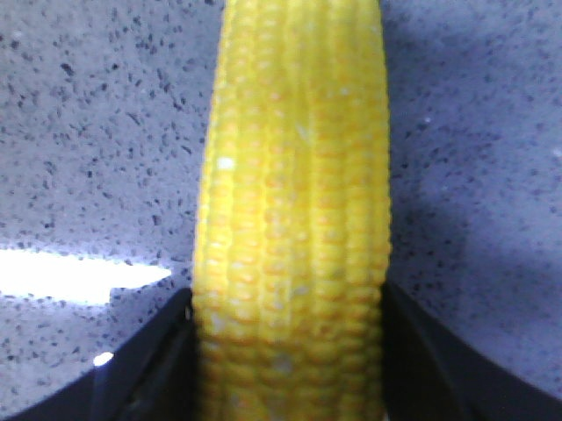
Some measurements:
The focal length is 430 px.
What distance is the surface at <434, 246> from the camera at? Roughly is fine. Tell me briefly.

The camera is 15 cm from the surface at <434, 246>.

Is the surface at <488, 111> or the surface at <234, 77> the nearer one? Tell me briefly.

That's the surface at <234, 77>.

Identify the one closer to the camera: the surface at <137, 212> or the surface at <311, 281>. Tell me briefly.

The surface at <311, 281> is nearer.

